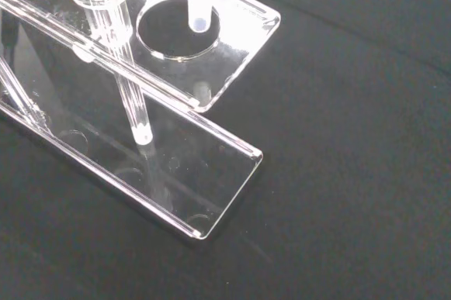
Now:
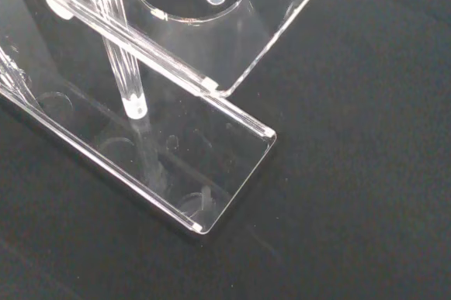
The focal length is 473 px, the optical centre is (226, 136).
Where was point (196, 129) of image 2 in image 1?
[194, 152]
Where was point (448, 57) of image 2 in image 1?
[410, 85]
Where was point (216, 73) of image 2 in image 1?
[199, 94]
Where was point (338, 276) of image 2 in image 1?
[319, 272]
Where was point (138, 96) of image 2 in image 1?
[144, 125]
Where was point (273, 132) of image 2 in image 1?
[260, 152]
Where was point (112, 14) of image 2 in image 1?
[123, 56]
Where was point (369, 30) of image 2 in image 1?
[342, 64]
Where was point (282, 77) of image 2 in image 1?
[268, 106]
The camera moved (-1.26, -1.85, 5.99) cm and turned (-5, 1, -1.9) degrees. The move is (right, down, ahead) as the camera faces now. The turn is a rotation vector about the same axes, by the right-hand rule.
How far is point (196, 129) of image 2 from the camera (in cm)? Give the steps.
Same point in image 1: (194, 152)
Lens distortion: small
With the camera's turn undone = (194, 152) rotated by (5, -1, 1.9) degrees = (186, 109)
Disparity in y = 109 - 129 = -20 px
Pixels from centre = 109 - 136 = -27 px
Depth = (focal length · move down - pixels from centre · move ahead) / disparity = (473 · (-1.85) - (-27) · 5.99) / (-20) = (-875.05 - (-161.73)) / (-20) = -713.32 / (-20) = 35.7 cm
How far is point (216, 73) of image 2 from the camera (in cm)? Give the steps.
Same point in image 1: (199, 94)
Lens distortion: small
With the camera's turn undone = (199, 94) rotated by (5, -1, 1.9) degrees = (192, 51)
Disparity in x = 192 - 216 = -24 px
Pixels from centre = 192 - 226 = -34 px
Depth = (focal length · move right - pixels from centre · move ahead) / disparity = (473 · (-1.26) - (-34) · 5.99) / (-24) = (-595.98 - (-203.66)) / (-24) = -392.32 / (-24) = 16.3 cm
